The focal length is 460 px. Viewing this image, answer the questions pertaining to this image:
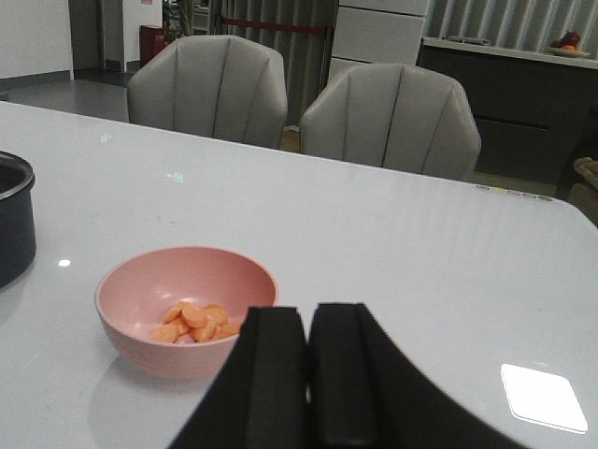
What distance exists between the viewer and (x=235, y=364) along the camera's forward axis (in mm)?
88

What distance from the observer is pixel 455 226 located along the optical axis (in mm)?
679

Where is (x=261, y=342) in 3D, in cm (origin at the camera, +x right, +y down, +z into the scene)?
(-0.7, 2.6, 9.4)

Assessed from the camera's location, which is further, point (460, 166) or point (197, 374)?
point (460, 166)

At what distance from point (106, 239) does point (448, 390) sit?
0.38 m

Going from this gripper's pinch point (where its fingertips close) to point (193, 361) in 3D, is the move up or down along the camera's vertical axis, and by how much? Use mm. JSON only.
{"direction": "down", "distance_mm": 65}

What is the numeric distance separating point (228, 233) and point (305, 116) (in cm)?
73.0

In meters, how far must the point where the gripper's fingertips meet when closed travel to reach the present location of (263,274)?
0.28

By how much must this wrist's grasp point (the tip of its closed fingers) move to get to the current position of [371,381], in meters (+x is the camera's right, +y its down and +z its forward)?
(0.010, -0.002, -0.034)

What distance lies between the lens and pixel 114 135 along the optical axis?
886 millimetres

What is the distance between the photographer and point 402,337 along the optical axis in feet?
1.39

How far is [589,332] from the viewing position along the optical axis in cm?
46.9

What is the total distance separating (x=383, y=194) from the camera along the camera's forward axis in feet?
2.53

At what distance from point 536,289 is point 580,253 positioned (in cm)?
16.5

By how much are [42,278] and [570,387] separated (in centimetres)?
48.0

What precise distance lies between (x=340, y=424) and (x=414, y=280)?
1.533ft

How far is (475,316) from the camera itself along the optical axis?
471 millimetres

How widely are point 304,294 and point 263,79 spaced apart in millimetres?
995

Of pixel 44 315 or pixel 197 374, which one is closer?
pixel 197 374

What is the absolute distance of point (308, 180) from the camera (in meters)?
0.79

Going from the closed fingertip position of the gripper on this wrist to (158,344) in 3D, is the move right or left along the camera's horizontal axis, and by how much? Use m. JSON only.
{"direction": "left", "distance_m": 0.090}

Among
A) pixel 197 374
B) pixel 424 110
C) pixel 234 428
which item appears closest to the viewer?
pixel 234 428

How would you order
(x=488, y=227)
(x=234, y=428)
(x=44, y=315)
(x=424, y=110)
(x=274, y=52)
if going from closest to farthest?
(x=234, y=428)
(x=44, y=315)
(x=488, y=227)
(x=424, y=110)
(x=274, y=52)

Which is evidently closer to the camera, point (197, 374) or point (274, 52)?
point (197, 374)

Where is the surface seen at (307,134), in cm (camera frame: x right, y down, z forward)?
(3.1, -21.4, 124.2)

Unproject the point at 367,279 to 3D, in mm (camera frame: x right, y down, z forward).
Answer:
(79, 73, 511)

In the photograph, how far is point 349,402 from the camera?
0.255 feet
